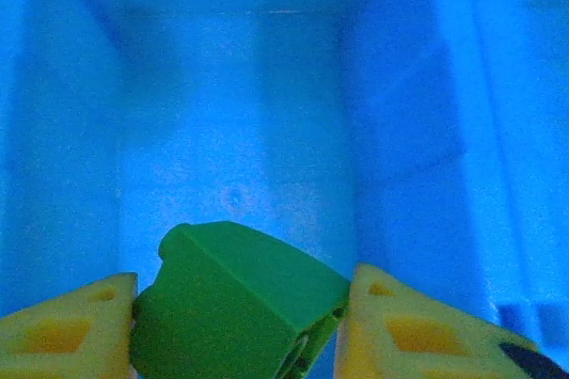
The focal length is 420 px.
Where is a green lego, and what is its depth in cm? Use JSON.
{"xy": [235, 300], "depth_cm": 7.4}
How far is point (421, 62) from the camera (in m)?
0.14
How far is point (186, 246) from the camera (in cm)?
8.1
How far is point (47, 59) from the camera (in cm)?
14.6
